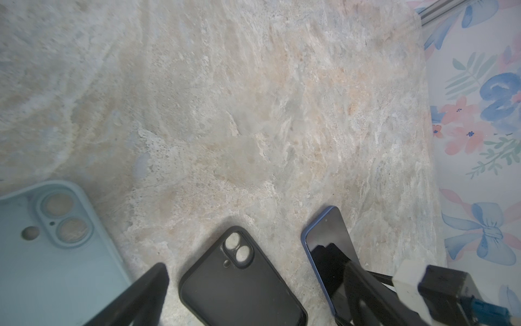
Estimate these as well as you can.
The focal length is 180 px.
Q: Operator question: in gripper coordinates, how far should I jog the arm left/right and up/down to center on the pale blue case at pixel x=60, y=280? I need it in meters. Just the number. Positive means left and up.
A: [0.13, -0.03]
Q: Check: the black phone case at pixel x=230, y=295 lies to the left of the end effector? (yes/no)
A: Yes.
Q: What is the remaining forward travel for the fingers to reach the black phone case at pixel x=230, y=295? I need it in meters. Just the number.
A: 0.04
